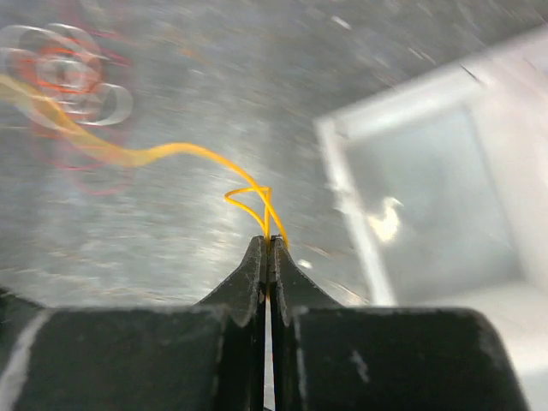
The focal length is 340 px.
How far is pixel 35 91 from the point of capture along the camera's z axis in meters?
0.335

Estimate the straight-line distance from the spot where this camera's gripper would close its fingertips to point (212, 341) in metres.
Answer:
0.116

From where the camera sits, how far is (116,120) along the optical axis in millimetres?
319

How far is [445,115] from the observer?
256 millimetres

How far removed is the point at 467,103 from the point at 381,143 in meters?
0.067

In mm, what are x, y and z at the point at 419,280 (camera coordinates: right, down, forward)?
(122, 62, 276)

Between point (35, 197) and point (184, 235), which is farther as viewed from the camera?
point (35, 197)

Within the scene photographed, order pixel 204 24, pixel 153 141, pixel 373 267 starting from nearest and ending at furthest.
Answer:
pixel 373 267, pixel 204 24, pixel 153 141

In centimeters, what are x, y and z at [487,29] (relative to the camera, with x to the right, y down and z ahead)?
(16.2, -13.3, 24.9)

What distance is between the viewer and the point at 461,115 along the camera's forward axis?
9.94 inches

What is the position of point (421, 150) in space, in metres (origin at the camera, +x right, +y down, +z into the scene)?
(0.118, -0.044, 0.265)

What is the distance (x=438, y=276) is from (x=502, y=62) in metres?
0.162

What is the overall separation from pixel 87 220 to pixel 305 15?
283 mm

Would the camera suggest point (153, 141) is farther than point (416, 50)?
Yes

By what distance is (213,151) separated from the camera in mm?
303

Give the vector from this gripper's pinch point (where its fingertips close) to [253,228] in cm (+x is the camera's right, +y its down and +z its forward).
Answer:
(-1.5, 0.2, 15.4)

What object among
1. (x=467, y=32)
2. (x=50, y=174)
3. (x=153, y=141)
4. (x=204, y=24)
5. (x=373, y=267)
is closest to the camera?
(x=373, y=267)

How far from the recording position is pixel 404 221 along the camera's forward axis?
27.3cm

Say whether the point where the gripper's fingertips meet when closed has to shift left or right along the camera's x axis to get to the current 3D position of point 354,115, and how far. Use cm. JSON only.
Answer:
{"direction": "right", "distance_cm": 6.1}

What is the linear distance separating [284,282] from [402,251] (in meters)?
0.209

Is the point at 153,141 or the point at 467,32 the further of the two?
the point at 153,141

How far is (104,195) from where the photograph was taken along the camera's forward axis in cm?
33.1

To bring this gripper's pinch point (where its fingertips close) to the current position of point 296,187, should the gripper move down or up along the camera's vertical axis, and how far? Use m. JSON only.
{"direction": "up", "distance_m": 0.035}

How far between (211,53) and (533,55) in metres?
0.237

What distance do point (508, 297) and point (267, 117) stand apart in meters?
0.231

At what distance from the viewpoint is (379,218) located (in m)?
0.277

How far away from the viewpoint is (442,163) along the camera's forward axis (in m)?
0.262
